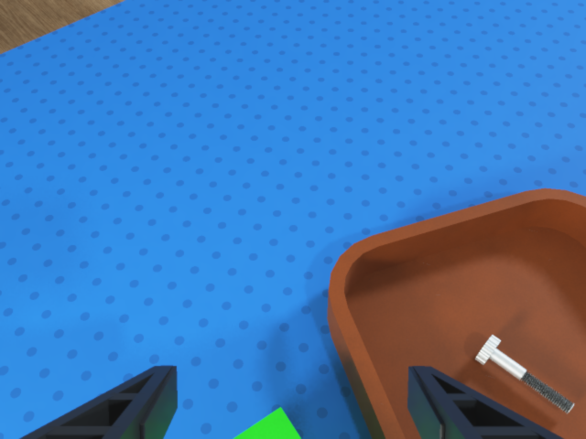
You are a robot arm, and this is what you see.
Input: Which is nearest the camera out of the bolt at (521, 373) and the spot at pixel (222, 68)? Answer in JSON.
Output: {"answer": "bolt at (521, 373)"}
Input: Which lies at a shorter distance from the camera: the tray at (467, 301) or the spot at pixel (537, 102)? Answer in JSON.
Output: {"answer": "tray at (467, 301)"}
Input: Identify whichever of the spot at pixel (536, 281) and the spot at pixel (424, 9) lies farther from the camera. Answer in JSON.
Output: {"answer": "spot at pixel (424, 9)"}
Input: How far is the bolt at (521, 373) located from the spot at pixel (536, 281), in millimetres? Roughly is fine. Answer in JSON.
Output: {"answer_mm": 60}
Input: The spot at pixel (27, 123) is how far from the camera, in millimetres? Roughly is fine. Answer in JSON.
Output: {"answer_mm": 379}
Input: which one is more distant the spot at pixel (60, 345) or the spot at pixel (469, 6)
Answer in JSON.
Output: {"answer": "spot at pixel (469, 6)"}
